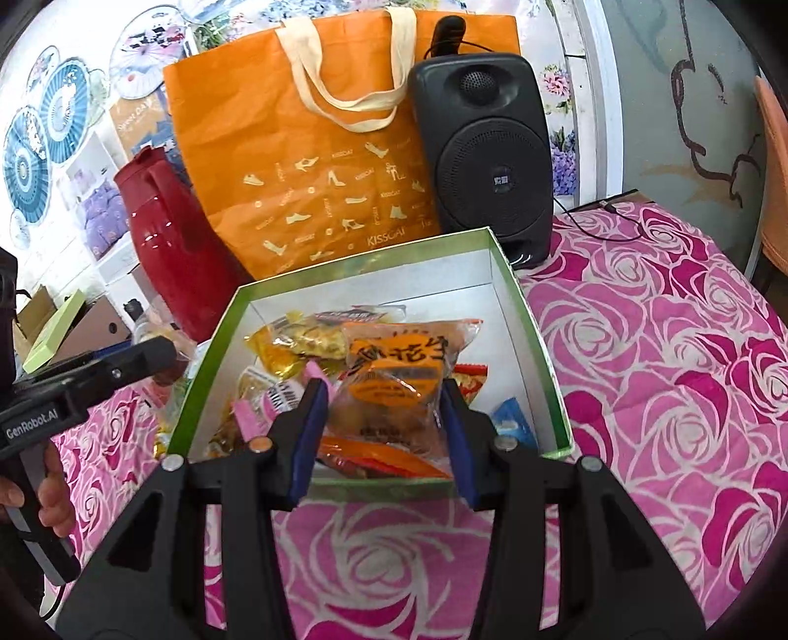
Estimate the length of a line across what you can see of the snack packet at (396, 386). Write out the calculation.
Physical size ≈ 4.9 cm
Opposite edges: (383, 442), (412, 324)
Size in pixels = √((412 - 383)² + (442 - 324)²) = 122 px
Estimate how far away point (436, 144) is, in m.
0.229
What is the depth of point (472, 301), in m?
0.293
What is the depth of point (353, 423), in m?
0.111
